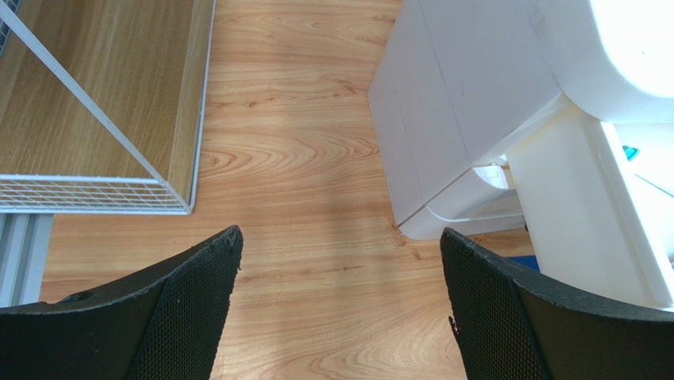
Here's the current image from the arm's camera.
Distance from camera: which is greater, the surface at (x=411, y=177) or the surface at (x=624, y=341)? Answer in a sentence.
Of the two, the surface at (x=411, y=177) and the surface at (x=624, y=341), the farther is the surface at (x=411, y=177).
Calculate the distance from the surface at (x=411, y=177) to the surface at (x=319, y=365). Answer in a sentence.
A string stretched from the surface at (x=411, y=177) to the surface at (x=319, y=365) would measure 18.4 cm.
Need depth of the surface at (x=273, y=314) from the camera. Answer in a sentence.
The z-distance from the camera to the surface at (x=273, y=314) is 30.8 cm.
